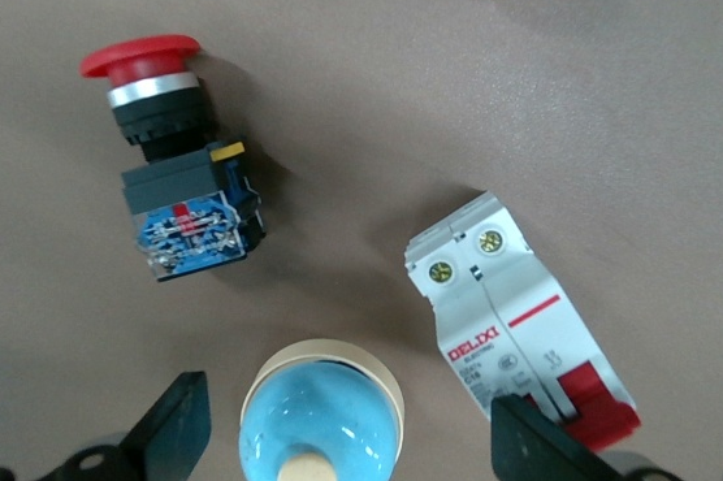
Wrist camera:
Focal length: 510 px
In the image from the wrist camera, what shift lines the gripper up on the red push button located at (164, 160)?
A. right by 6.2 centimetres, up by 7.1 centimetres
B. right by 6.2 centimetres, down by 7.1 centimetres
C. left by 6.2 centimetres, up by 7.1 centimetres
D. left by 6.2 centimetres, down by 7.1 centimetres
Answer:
C
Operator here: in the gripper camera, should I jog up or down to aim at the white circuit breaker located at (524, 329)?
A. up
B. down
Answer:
A
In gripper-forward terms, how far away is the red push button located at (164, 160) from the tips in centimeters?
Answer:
0.8 centimetres.
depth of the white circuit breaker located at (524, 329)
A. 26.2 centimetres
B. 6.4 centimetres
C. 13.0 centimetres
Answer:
C
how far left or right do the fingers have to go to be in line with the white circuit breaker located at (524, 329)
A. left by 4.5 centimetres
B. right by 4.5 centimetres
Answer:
B
